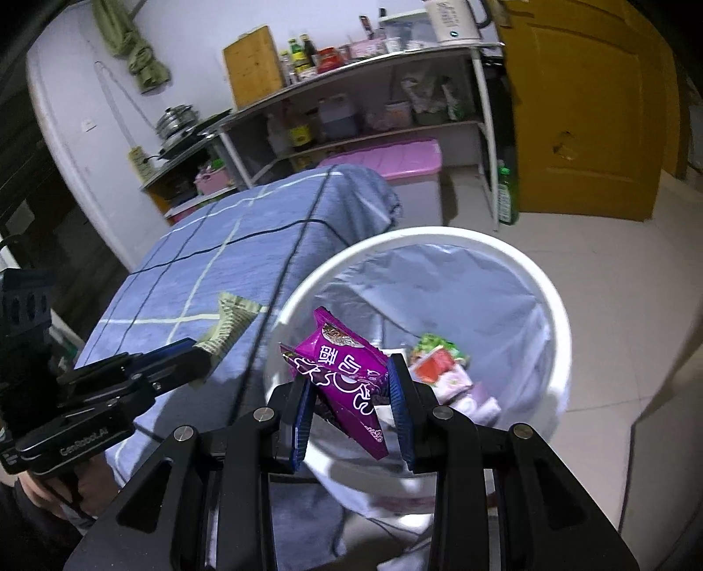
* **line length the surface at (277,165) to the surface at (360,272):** 122.2 centimeters
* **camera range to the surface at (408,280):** 30.0 centimeters
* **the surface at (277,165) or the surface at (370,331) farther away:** the surface at (277,165)
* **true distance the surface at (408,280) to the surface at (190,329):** 26.7 centimeters
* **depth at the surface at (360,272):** 29.0 centimeters
